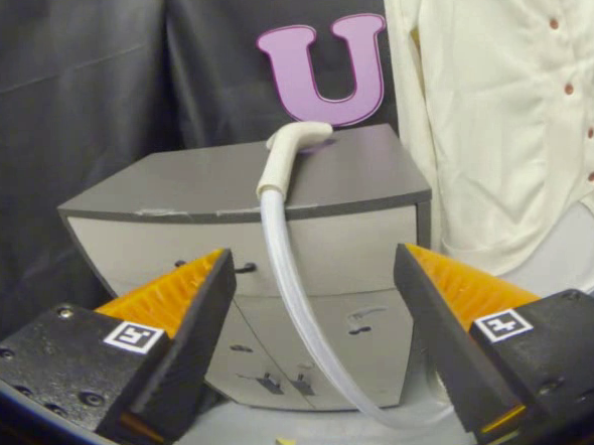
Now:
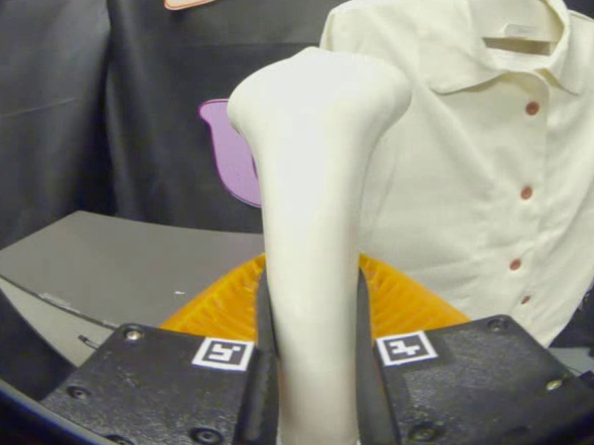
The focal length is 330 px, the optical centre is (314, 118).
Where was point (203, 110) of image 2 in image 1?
[261, 41]
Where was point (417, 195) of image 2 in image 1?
[478, 24]
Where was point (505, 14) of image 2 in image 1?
out of view
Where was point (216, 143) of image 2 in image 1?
[276, 70]
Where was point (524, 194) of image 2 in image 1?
[552, 25]
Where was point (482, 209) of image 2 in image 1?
[526, 35]
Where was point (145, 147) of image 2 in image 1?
[210, 86]
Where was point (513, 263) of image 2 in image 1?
[566, 87]
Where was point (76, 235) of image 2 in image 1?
[160, 160]
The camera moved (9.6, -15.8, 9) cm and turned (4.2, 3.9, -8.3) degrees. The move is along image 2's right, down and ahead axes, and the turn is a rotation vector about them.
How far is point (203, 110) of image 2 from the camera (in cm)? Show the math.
Match in image 1: (261, 41)
Lens distortion: too large to triangulate
Estimated depth ~ 72.4 cm
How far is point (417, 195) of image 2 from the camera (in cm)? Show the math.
Match in image 1: (478, 24)
Lens distortion: too large to triangulate
Estimated depth ~ 28.4 cm
